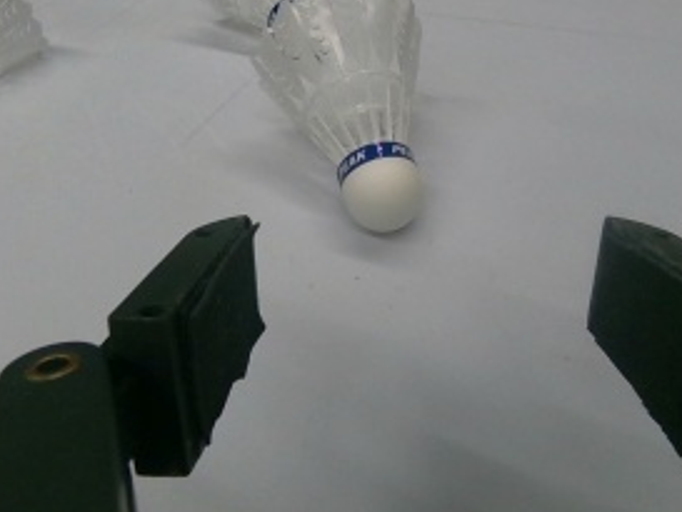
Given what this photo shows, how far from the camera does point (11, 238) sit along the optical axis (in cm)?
20.1

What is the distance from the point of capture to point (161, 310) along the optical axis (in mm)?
70

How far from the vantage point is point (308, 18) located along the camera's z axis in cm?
17.5

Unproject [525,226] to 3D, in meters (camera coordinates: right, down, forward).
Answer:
(0.061, -0.010, 0.173)

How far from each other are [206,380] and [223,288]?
14 mm

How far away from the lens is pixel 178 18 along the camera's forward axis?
310 millimetres

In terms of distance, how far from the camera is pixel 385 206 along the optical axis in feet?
0.536

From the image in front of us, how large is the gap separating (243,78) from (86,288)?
0.126 meters

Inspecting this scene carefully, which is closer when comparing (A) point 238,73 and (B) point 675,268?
(B) point 675,268

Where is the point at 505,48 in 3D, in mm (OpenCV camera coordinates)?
(78, -98, 248)

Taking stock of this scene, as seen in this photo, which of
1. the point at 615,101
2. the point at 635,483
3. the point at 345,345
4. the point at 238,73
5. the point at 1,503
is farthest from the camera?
the point at 238,73

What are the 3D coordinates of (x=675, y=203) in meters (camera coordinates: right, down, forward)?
(0.111, -0.017, 0.172)

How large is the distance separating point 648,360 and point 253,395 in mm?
98

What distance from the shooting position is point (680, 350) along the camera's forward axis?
0.240 ft

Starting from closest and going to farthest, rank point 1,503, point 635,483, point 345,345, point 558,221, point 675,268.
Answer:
1. point 1,503
2. point 675,268
3. point 635,483
4. point 345,345
5. point 558,221

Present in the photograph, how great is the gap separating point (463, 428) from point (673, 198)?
0.110m

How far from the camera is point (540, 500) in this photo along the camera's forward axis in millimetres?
119

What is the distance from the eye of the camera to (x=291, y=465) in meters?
0.132

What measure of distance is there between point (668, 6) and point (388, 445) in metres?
0.265

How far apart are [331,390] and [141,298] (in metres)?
0.081

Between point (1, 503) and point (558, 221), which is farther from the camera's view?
point (558, 221)

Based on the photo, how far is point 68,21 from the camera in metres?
0.324

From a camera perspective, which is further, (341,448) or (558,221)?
(558,221)
